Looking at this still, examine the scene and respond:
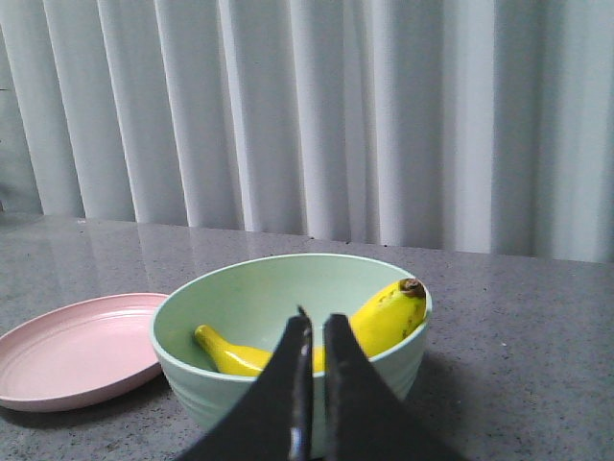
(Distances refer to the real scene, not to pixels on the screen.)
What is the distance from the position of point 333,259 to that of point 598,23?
0.441 m

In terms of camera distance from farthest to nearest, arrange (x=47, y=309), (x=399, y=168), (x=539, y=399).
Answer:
(x=399, y=168), (x=47, y=309), (x=539, y=399)

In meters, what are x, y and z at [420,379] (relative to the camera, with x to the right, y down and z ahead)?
(0.092, 0.133, 0.394)

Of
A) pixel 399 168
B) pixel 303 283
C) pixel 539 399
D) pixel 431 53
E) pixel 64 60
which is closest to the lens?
pixel 539 399

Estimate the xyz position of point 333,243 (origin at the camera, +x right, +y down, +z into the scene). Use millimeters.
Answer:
(38, 38, 776)

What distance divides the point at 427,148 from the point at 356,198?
0.467 feet

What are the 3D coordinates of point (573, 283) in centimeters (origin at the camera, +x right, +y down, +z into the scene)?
(30.7, 7.4, 55.4)

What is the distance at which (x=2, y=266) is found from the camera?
790mm

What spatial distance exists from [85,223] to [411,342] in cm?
95.8

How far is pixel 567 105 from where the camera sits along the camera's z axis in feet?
1.976

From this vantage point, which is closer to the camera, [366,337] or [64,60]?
[366,337]

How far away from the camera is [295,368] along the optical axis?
0.285 ft

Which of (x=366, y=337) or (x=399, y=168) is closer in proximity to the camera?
(x=366, y=337)

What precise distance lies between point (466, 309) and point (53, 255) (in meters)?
0.696

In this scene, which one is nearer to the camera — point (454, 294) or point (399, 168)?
point (454, 294)

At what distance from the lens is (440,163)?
0.697 meters

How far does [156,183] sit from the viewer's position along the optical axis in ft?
3.179

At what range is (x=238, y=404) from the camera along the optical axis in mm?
77

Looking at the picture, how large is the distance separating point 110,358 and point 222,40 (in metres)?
0.563

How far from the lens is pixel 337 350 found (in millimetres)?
93

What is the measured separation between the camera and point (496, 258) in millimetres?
649

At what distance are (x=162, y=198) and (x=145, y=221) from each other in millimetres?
74

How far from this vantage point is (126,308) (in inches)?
21.28
